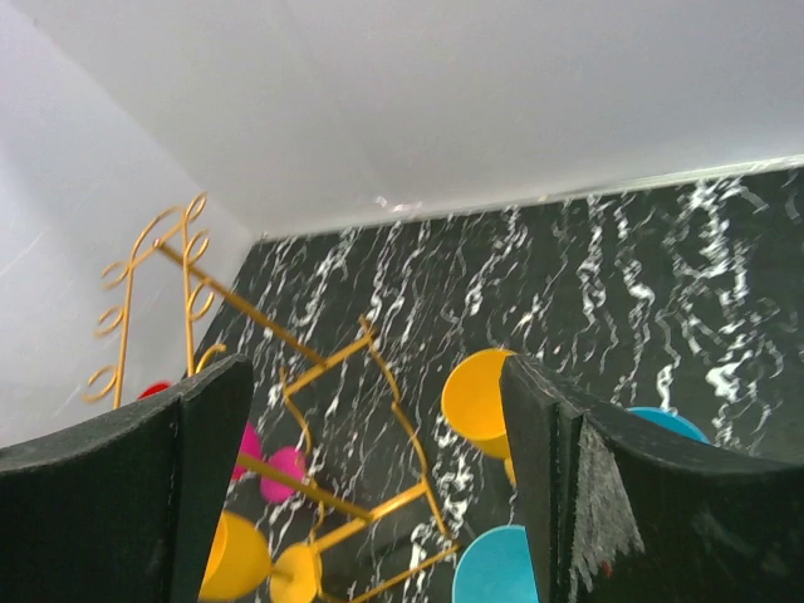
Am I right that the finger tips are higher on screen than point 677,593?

Yes.

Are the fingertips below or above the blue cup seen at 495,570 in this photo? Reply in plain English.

In the photo, the fingertips are above the blue cup seen at 495,570.

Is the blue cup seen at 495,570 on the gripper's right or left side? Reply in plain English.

Compared with the jaws, the blue cup seen at 495,570 is off to the right.

